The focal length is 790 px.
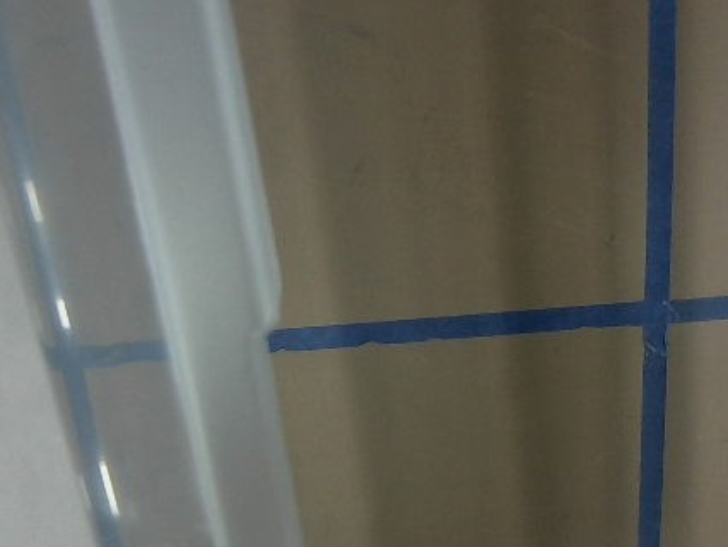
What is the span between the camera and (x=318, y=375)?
32.3 cm

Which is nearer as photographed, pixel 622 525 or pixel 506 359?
pixel 506 359

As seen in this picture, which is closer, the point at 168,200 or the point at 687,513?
the point at 168,200

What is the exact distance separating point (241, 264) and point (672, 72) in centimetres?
17.6

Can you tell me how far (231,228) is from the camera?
30.6 centimetres

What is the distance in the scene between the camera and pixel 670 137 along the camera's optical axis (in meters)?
0.293

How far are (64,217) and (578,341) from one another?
0.205 metres

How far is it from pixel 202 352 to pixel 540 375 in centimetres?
13.7

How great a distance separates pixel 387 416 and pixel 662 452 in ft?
0.389

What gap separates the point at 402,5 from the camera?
0.283 m

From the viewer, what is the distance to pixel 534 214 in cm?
30.2

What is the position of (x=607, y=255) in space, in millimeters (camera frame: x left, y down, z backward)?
(-95, -7, -306)

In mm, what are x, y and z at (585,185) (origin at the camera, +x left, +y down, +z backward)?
(-84, -33, -299)

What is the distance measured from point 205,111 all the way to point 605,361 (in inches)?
7.23

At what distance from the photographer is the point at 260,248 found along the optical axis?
0.309 metres

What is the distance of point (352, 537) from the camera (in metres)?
0.344

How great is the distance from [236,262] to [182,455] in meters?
0.088

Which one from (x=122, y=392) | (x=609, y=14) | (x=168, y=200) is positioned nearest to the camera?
(x=609, y=14)

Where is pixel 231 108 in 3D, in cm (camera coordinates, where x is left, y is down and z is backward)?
(4.8, -6.0, -29.4)

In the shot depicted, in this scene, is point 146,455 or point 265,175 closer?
point 265,175

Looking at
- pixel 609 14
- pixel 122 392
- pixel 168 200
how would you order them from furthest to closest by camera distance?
pixel 122 392, pixel 168 200, pixel 609 14

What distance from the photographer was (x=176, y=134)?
0.974ft

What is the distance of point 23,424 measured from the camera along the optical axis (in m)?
0.330
